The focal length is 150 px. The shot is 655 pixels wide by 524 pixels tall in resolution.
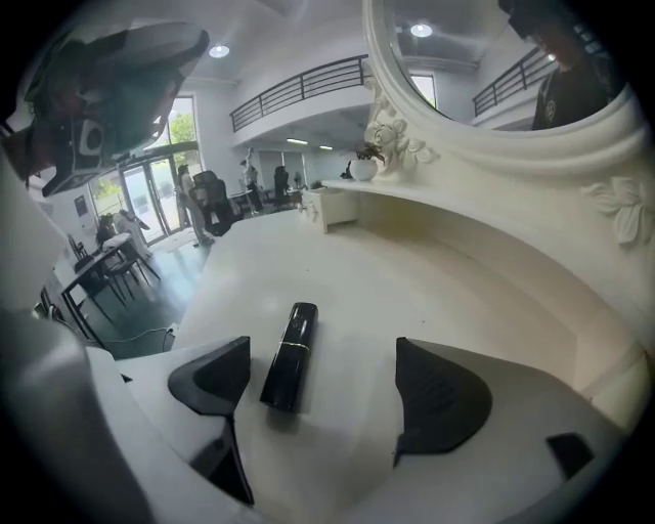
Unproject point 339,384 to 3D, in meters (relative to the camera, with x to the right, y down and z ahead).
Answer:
(0.008, 0.076, 0.082)

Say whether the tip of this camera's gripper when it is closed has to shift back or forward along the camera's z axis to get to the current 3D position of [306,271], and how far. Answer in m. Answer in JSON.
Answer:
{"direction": "forward", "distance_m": 0.087}

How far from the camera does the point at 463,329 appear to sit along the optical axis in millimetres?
99

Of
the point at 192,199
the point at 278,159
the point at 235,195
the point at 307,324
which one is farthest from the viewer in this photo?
the point at 278,159

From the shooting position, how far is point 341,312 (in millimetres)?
133

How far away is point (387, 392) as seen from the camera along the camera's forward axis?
0.074 meters

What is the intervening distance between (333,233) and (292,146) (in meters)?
5.456

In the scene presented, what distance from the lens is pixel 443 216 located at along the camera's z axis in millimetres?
214

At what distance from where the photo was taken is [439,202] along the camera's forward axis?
135 millimetres

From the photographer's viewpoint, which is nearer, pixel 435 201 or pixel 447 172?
pixel 435 201

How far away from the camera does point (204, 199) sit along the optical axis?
5.186 ft

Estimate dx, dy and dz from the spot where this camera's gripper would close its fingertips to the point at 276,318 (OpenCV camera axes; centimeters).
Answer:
(-3.7, -0.3, 2.5)

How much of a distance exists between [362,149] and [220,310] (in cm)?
36.8

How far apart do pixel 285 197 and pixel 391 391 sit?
12.453 ft

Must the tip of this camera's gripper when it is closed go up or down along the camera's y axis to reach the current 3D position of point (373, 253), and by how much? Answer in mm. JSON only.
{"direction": "up", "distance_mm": 67}

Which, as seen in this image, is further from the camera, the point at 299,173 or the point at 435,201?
the point at 299,173

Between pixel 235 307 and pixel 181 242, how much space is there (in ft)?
12.072

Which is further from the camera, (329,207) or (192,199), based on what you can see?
(192,199)

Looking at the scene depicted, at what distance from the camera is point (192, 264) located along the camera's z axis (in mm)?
1909

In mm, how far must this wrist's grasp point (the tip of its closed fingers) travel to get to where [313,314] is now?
17

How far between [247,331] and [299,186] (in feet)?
17.819

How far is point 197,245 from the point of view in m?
2.518

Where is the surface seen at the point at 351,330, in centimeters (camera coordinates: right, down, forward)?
(2.1, 5.4, 11.7)

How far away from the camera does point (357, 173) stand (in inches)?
11.92

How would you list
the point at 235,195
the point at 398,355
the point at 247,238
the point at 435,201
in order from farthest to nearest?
the point at 235,195, the point at 247,238, the point at 435,201, the point at 398,355

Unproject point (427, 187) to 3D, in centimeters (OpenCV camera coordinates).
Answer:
(18.3, -13.5, 23.4)
